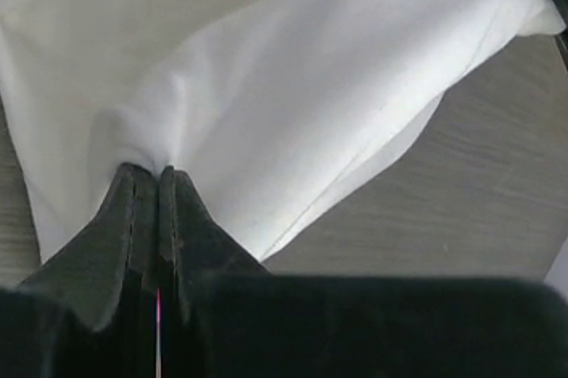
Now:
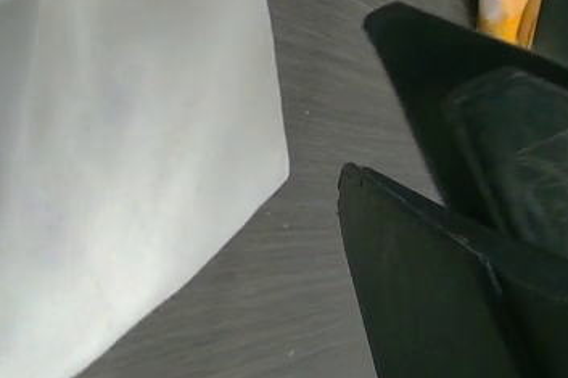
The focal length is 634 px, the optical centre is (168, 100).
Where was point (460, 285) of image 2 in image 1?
on the gripper
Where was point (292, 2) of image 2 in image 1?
out of view
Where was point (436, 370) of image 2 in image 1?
on the gripper
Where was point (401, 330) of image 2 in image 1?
on the gripper
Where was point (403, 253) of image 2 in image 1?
on the gripper
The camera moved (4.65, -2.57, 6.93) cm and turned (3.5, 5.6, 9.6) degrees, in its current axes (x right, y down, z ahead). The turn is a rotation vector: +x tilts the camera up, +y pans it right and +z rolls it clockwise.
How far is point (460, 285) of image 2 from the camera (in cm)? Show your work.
Match in image 1: it moves with the camera, so can't triangulate
Estimated depth ≈ 8.9 cm
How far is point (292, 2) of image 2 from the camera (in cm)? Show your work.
Match in image 1: out of view, so can't triangulate
Estimated depth ≈ 31.0 cm
